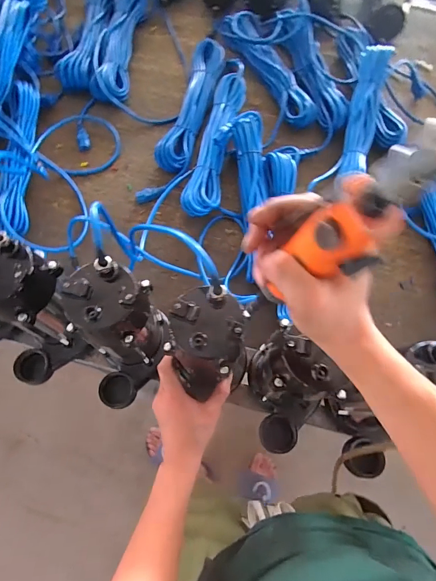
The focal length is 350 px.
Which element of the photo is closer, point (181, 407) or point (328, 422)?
point (181, 407)

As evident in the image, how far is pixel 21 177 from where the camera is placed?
27.66 inches

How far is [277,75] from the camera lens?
0.81 m

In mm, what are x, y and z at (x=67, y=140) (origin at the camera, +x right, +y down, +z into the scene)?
(-333, -333, 782)

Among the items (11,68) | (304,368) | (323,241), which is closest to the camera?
(323,241)

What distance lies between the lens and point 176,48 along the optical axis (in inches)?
34.07

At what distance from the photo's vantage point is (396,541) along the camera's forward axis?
0.43 m

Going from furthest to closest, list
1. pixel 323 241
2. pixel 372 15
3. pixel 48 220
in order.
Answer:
pixel 372 15 > pixel 48 220 > pixel 323 241

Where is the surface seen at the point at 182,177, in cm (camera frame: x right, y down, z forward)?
(-7.2, -22.8, 71.2)

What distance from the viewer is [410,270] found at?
2.213 feet

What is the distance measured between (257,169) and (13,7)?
638 mm

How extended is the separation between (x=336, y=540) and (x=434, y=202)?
0.59 m

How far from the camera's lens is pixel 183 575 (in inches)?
19.33

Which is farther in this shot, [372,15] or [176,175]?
[372,15]

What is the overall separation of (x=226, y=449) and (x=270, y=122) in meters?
1.09

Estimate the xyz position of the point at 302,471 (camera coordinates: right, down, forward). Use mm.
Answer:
(284, 604, 1181)

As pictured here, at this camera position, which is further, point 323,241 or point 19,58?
point 19,58

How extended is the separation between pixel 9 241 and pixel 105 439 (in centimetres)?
103.6

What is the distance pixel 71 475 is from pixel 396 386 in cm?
148.0

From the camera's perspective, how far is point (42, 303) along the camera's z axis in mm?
451

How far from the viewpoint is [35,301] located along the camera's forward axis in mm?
441

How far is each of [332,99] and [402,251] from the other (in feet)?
1.25

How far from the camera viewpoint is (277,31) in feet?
2.73
